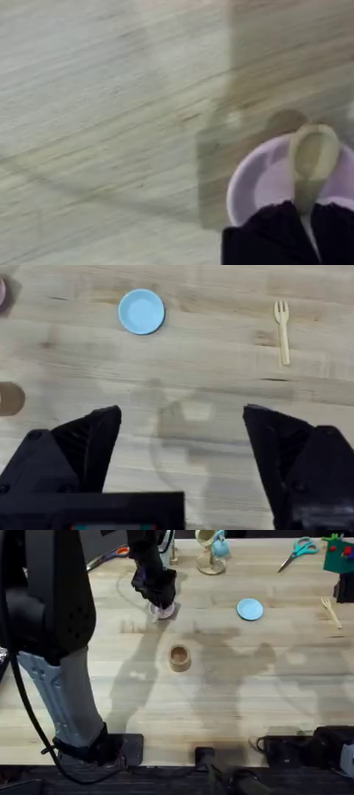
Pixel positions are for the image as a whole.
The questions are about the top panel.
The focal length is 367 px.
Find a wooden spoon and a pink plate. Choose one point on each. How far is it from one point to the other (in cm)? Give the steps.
Wooden spoon: pixel (313, 160), depth ≈ 19.2 cm
Pink plate: pixel (254, 181), depth ≈ 20.9 cm
Difference in the image plane ≈ 3.1 cm
Depth difference = 20.9 − 19.2 = 1.7 cm
Total distance = √(difference in the image plane² + depth difference²) = √(3.1² + 1.7²) = 3.5 cm
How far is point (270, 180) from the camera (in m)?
0.211
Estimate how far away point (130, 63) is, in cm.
17.8
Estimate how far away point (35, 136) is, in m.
0.191
